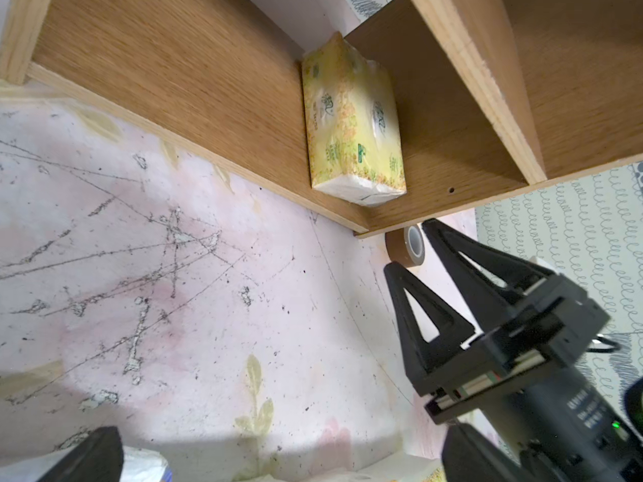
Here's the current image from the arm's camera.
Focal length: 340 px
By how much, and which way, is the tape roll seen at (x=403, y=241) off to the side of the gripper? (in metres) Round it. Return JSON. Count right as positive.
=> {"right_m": 0.14}
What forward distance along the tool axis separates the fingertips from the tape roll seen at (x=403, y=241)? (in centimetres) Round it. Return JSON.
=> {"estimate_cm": 31}
